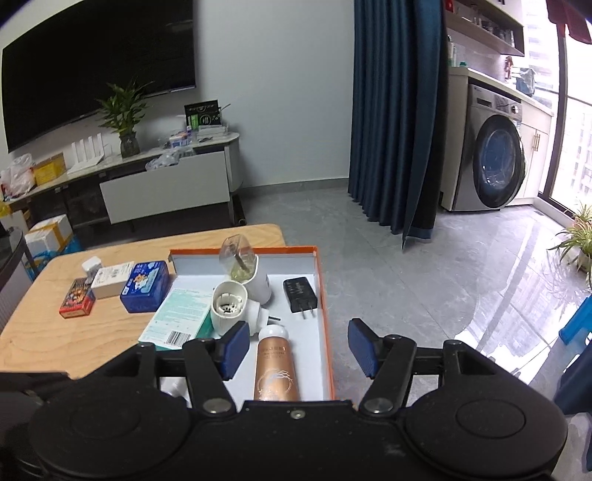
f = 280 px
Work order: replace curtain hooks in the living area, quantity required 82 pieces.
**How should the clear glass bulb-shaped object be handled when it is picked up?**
Gently, with a light grip

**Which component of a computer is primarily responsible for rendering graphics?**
The graphics processing unit

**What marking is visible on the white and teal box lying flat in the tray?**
A barcode is printed on the box.

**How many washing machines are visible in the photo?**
One

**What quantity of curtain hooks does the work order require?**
The work order requires 82 pieces.

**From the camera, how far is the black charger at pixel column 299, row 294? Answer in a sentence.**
The distance from the camera to the black charger at pixel column 299, row 294 is 0.353 meters.

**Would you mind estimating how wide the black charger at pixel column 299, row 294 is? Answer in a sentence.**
The breadth of the black charger at pixel column 299, row 294 is about 0.035 meters.

